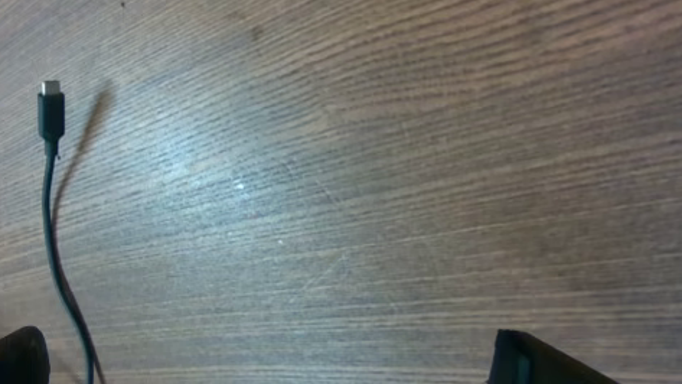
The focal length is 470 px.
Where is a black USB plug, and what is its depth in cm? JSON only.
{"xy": [52, 110], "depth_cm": 24.4}
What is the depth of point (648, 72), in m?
0.132
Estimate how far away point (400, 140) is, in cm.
16.8
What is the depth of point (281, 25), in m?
0.186
